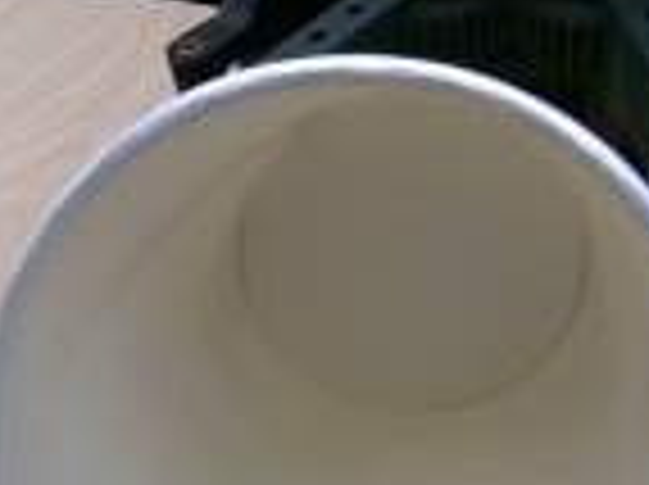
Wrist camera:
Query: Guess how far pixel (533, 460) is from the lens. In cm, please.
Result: Maybe 11.0 cm.
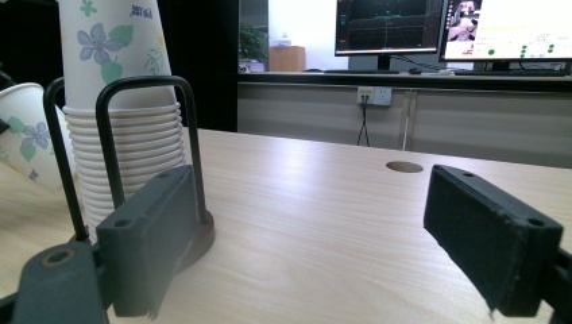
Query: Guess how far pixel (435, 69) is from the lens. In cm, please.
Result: Maybe 159.3 cm.
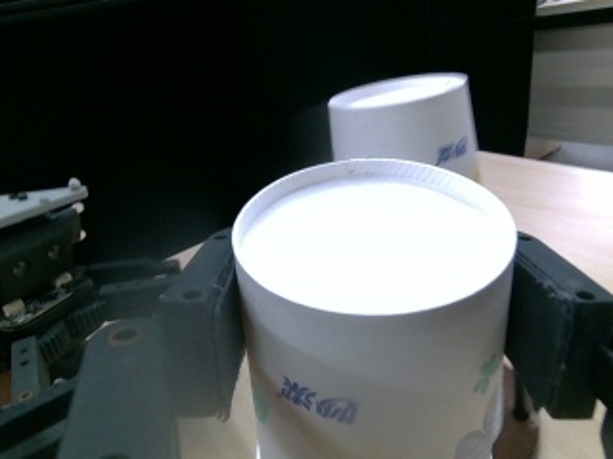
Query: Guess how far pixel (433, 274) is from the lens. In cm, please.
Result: Maybe 6.9 cm.
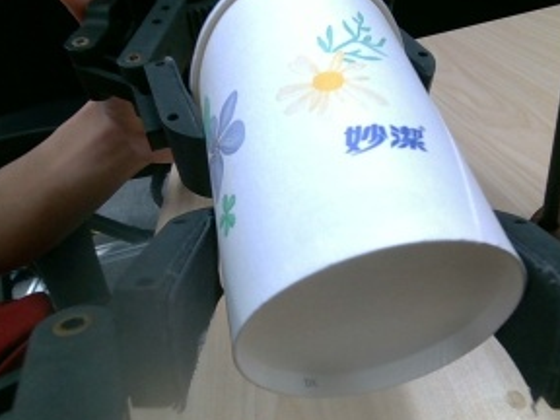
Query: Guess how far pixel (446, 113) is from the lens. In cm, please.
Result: Maybe 31.4 cm.
